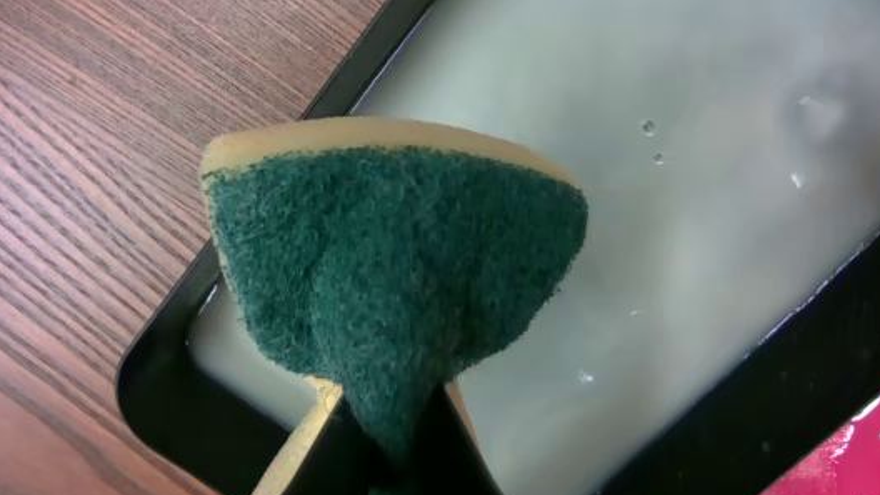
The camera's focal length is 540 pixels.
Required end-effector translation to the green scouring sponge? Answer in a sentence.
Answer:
Move the gripper 0.00 m to the right, 0.04 m up and 0.01 m back.
